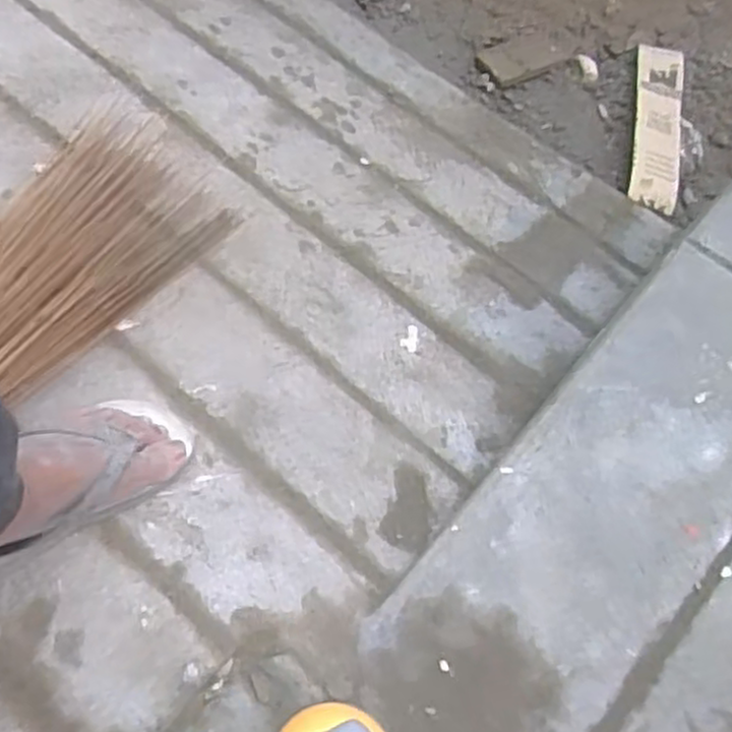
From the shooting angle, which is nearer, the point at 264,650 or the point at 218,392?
the point at 264,650

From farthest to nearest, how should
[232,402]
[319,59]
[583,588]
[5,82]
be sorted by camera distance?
1. [319,59]
2. [5,82]
3. [232,402]
4. [583,588]

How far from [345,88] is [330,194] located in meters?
0.181

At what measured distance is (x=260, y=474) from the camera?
0.679 metres

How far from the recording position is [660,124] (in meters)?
1.010

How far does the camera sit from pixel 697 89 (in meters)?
1.042

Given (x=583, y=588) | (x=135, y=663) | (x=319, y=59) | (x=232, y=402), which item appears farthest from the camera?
(x=319, y=59)

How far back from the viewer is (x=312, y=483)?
67.9cm

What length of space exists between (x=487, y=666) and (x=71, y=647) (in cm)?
32.3

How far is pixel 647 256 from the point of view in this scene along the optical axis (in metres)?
0.899

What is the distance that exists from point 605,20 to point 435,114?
1.059 feet

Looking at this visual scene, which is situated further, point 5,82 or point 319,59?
point 319,59

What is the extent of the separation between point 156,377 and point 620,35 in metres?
0.824

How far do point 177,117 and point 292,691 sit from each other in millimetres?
634

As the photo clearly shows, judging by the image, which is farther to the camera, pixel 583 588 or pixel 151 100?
pixel 151 100

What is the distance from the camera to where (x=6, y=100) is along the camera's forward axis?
844 millimetres

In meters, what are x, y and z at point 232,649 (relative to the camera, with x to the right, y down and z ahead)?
(-0.104, 0.221, 0.593)

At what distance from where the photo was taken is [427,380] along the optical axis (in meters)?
0.766

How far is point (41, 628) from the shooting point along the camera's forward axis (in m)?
0.572

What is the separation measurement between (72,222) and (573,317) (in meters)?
0.538

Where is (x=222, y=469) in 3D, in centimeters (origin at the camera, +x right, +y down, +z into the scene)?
(-12.7, 9.1, 67.4)

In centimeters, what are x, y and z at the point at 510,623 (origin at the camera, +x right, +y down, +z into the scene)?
(11.9, 21.2, 62.6)

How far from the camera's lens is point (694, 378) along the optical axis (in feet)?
2.366
